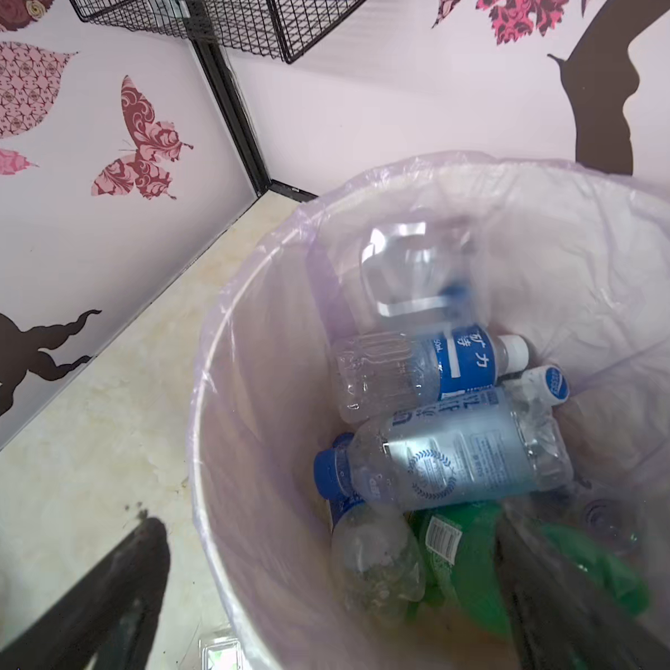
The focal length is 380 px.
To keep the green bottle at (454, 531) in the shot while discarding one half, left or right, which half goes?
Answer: left
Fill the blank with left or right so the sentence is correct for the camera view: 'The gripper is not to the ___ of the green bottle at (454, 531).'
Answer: right
